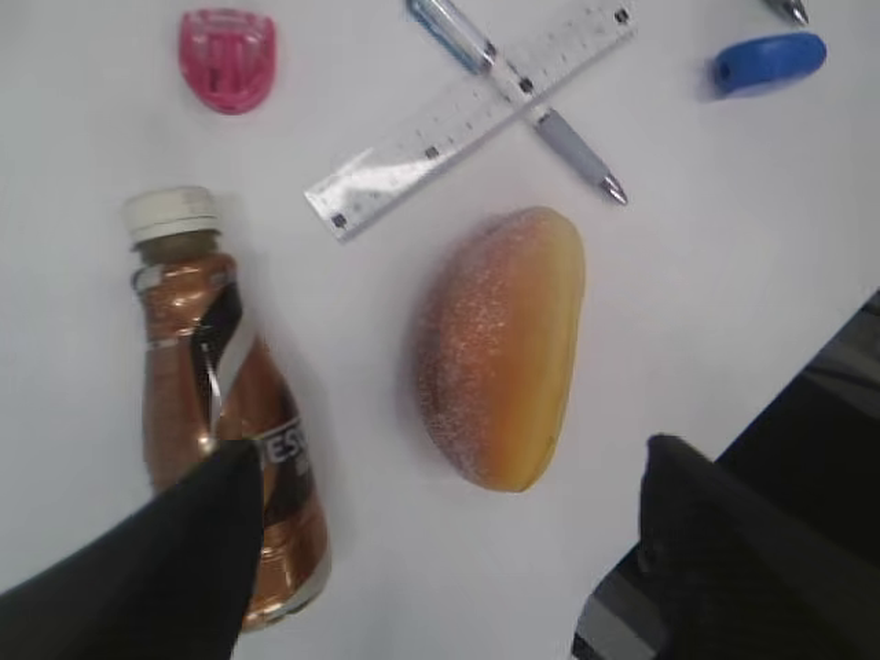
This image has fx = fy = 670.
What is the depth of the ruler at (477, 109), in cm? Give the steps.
Actual size ≈ 2.7 cm
Endpoints: (458, 83), (494, 133)
Size in the image = √((494 − 458)² + (133 − 83)²) = 62 px
Depth = focal length × actual size / size in the image = 670 × 2.7 / 62 = 29.2 cm
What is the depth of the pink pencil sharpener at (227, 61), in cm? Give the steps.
Actual size ≈ 3.8 cm
Endpoints: (179, 61), (275, 61)
Size in the image = 275 − 179 = 96 px
Depth = focal length × actual size / size in the image = 670 × 3.8 / 96 = 26.5 cm
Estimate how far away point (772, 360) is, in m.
0.325
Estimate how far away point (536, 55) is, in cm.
29.3
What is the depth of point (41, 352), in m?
0.283
